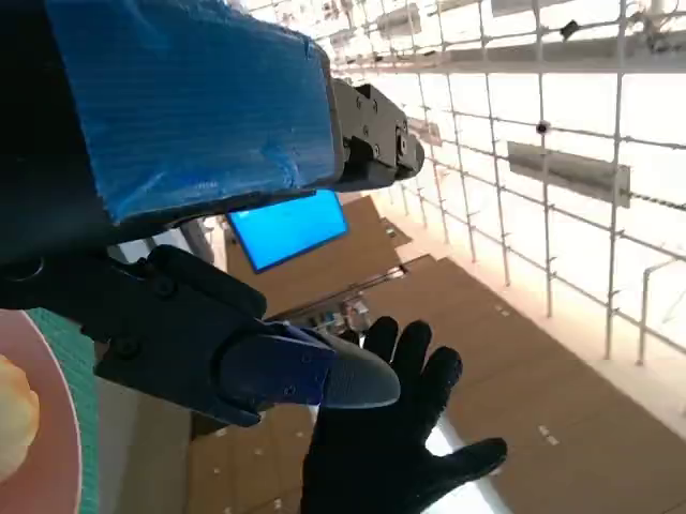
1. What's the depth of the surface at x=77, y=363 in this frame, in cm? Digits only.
49.6
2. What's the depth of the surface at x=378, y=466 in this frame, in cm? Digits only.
29.2
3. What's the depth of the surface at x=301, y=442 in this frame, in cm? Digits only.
247.6
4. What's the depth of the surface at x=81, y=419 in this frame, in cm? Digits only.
46.1
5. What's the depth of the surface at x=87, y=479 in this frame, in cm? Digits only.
42.8
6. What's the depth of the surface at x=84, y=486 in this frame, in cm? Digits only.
41.9
